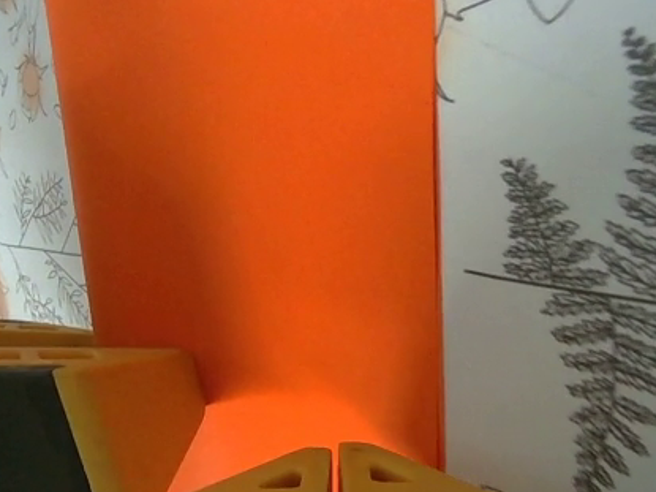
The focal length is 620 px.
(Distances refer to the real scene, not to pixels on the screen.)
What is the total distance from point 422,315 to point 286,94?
4.3 cm

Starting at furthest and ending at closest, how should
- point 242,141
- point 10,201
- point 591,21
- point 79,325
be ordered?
point 10,201 > point 79,325 > point 242,141 > point 591,21

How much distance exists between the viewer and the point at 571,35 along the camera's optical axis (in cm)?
6.8

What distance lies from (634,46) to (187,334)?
10.3cm

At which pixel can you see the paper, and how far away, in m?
(236, 155), 0.115 m

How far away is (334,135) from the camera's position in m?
0.098

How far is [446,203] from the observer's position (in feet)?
0.278

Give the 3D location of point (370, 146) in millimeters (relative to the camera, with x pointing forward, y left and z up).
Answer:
(93, -6, 15)

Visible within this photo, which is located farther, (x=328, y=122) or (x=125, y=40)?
(x=125, y=40)

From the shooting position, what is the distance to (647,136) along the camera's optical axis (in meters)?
0.065

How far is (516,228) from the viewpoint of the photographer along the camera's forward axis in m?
0.078

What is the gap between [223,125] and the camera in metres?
0.116

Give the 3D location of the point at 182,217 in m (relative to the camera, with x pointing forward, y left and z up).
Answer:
(0.128, 0.030, 0.006)

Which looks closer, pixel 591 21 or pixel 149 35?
pixel 591 21

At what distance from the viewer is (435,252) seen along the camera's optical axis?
0.088 meters

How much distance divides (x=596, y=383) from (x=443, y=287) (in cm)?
2.4

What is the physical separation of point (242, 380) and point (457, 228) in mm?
64

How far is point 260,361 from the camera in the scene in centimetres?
12.3
